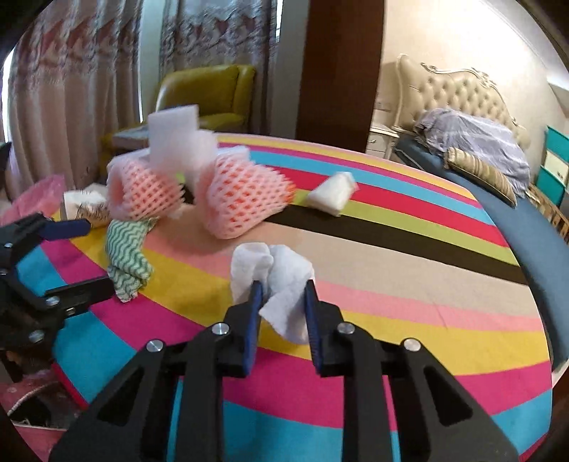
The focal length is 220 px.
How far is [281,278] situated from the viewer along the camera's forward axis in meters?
0.12

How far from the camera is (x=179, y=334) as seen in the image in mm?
128

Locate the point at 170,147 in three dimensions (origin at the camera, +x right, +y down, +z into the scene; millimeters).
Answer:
(-100, -76, 164)

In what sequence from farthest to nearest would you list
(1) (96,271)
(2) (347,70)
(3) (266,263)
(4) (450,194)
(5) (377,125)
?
(5) (377,125) → (2) (347,70) → (4) (450,194) → (1) (96,271) → (3) (266,263)

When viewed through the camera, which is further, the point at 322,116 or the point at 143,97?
the point at 143,97

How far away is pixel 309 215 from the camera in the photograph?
0.809 ft

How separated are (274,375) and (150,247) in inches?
6.49

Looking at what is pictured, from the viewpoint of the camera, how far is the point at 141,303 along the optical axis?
5.60 inches

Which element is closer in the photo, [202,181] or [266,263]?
[266,263]

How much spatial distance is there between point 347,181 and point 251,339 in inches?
9.08

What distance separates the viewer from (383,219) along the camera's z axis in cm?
25.3

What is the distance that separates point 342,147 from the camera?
2.426 ft

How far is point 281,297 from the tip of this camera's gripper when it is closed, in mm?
23

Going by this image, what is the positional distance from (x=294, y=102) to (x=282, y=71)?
0.25 meters

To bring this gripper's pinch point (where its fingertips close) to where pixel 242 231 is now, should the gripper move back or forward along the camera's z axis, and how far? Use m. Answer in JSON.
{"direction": "forward", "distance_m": 0.060}

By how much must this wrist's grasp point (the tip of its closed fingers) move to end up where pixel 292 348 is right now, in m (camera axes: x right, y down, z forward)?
(0.004, 0.039, 0.001)

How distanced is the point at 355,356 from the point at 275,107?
1.65 m

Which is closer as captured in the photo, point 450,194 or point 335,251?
point 335,251

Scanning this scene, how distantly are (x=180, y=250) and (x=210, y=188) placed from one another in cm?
6.6

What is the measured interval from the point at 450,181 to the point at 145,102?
222.7cm

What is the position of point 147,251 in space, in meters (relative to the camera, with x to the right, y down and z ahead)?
(-0.134, 0.017, 0.185)

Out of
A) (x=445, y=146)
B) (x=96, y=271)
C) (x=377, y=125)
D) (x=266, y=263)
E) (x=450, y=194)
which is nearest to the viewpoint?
(x=266, y=263)

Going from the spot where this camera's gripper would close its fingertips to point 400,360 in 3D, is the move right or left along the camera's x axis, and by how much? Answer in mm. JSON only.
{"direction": "right", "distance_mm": 40}

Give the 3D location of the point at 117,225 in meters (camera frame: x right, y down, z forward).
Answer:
(-0.151, -0.008, 0.158)

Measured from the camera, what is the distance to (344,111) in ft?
2.15

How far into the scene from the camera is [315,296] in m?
0.10

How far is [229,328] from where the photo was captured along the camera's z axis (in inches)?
2.97
